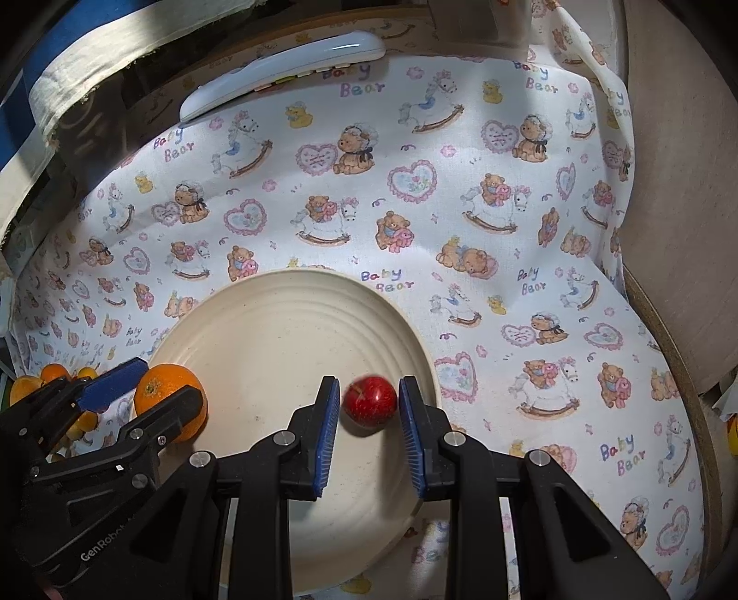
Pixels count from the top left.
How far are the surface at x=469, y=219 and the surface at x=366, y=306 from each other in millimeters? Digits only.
103
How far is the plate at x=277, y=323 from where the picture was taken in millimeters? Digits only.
184
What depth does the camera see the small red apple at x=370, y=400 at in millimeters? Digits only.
122
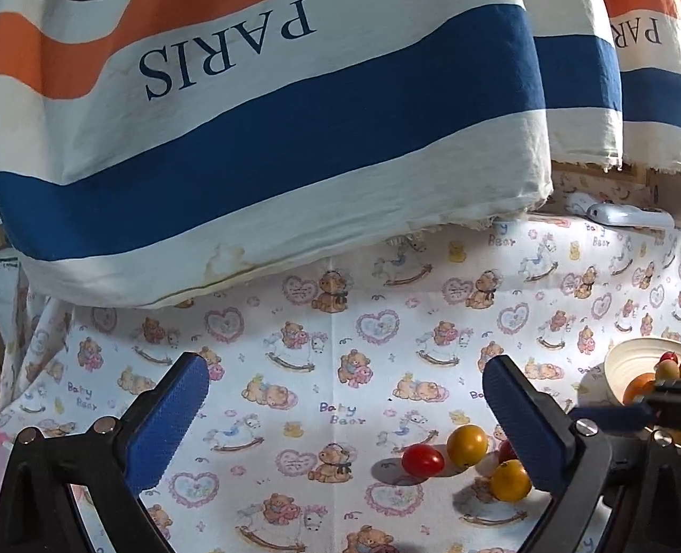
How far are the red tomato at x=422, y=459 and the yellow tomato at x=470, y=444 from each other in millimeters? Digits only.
33
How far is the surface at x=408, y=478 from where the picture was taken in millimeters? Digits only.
181
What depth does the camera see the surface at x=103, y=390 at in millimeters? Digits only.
245
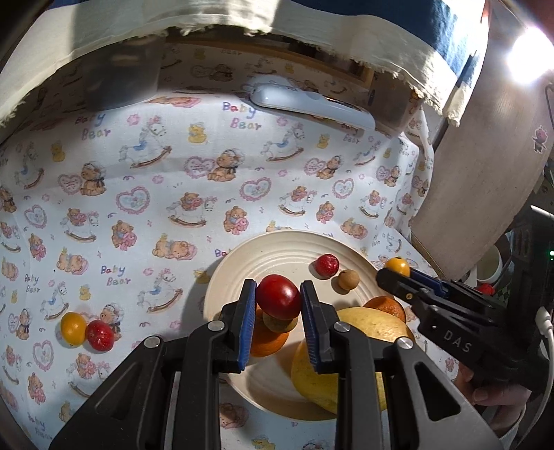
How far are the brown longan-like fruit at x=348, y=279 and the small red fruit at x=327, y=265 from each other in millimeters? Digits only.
28
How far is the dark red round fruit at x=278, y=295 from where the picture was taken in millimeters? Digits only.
109
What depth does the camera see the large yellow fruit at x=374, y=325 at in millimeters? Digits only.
106
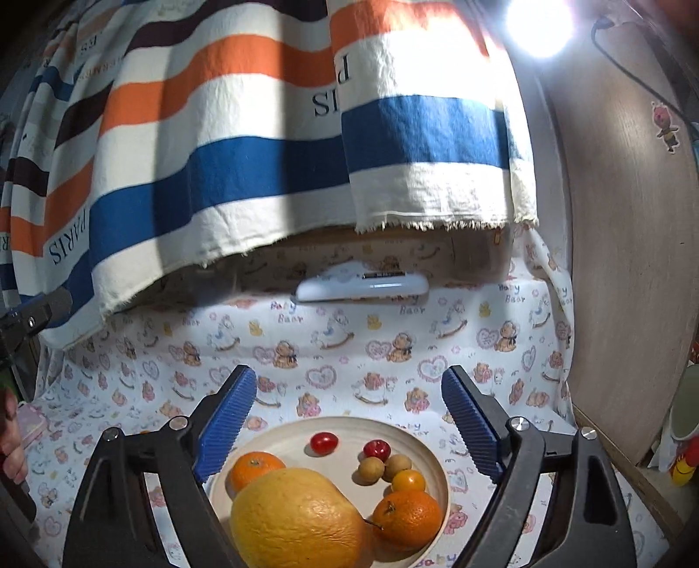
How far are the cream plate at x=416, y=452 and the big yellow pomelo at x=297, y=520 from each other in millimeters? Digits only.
153
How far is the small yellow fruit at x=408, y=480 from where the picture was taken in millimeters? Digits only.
168
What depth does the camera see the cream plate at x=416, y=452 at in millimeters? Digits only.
212
